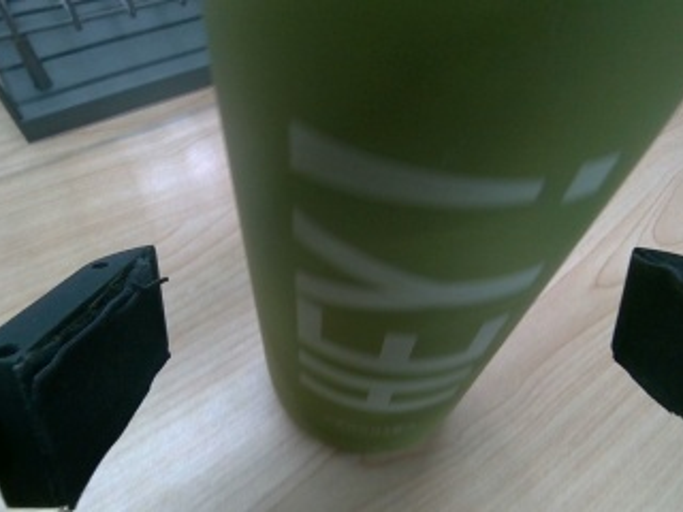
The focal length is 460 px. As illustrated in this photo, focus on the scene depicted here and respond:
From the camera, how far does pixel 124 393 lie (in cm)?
7.8

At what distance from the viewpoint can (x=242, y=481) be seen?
15.3 cm

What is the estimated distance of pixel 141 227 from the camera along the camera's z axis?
21.3 cm

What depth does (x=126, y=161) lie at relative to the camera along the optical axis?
23.8 cm

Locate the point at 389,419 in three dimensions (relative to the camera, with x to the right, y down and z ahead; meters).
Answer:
(0.013, 0.044, 0.125)

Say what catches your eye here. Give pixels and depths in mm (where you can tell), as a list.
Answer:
- basket (71, 65): 249 mm
- bottle (423, 193)

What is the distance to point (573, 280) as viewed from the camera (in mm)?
206

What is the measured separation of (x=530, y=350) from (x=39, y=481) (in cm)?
16.9

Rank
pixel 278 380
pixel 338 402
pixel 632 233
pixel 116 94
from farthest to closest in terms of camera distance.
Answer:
pixel 116 94 > pixel 632 233 > pixel 278 380 > pixel 338 402

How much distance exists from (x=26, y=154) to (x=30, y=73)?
41 millimetres

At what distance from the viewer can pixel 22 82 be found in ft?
0.789

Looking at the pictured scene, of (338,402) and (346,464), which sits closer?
(338,402)

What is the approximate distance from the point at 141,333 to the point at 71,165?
0.193m

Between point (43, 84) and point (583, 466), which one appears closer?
point (583, 466)

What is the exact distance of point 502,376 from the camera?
0.178m

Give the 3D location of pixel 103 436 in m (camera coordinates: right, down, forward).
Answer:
(-0.038, 0.028, 0.073)

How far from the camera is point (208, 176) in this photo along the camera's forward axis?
0.765 ft

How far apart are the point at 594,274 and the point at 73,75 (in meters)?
0.282
